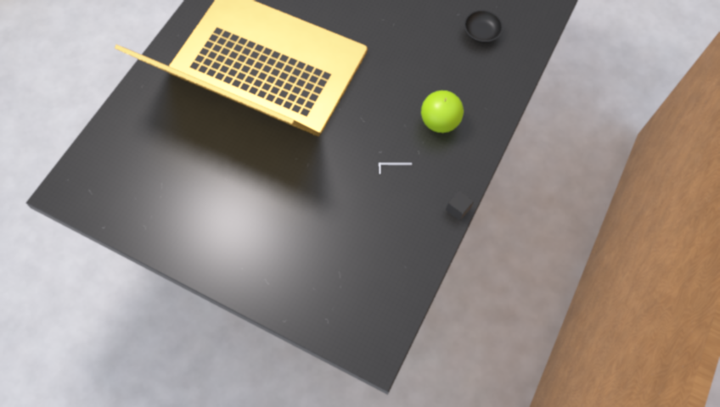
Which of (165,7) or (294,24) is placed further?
(165,7)

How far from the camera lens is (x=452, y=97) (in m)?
1.344

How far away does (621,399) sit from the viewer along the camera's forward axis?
43.85 inches

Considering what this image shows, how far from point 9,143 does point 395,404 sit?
1329 millimetres

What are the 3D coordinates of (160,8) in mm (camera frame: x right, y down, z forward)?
(-639, -628, 2278)

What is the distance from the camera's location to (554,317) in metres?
1.907

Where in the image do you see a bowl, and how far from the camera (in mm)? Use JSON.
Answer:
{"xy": [483, 25], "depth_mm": 1498}

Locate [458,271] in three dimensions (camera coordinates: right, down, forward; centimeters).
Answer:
(27.0, 18.8, 195.0)

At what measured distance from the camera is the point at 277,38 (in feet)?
4.779

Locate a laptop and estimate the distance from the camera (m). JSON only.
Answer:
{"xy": [267, 62], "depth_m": 1.431}

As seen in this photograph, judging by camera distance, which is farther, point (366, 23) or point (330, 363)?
point (366, 23)

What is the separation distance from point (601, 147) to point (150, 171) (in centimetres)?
137.2

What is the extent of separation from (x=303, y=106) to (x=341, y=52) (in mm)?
148

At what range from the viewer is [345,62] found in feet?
4.720

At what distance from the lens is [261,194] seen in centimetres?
132.6

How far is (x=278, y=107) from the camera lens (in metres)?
1.390

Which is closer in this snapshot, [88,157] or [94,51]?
[88,157]

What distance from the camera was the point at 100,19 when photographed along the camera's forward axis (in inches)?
88.67

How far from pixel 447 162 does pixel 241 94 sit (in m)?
0.425
